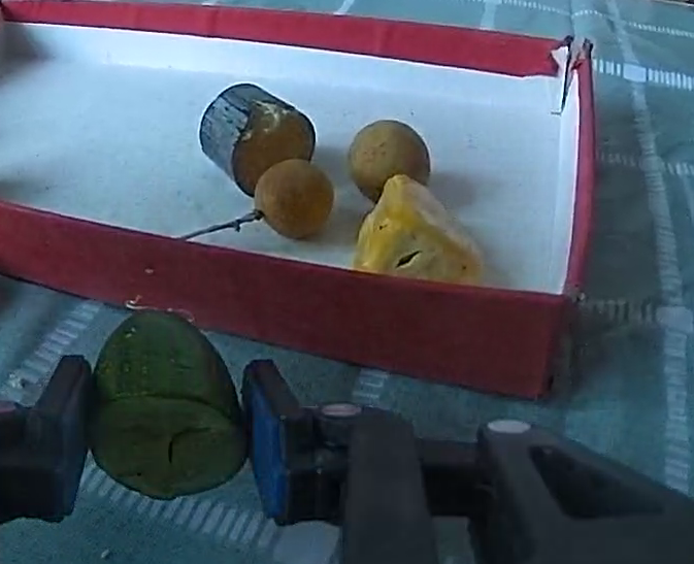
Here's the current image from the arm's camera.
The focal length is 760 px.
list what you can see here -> gripper, cut green piece, red and white box, two round brownish fruits, yellow chunk, dark-sided cylindrical piece, checked cloth
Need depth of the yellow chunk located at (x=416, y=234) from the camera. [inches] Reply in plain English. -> I'd estimate 8.5 inches.
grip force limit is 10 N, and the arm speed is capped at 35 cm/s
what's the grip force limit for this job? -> 10 N
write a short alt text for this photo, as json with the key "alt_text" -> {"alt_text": "a gripper holding a cut green piece of produce in front of a shallow red and white box with a few items in it"}
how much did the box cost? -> can't tell from a photo
